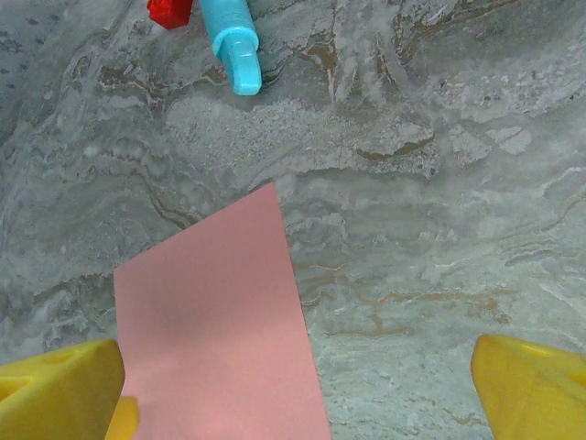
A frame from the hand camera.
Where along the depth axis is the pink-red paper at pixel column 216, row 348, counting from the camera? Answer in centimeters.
23.8 cm
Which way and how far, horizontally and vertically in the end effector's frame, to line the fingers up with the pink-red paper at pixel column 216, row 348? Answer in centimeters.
Left 5.3 cm and down 10.7 cm
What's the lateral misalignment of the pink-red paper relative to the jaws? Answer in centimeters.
Left 5.3 cm
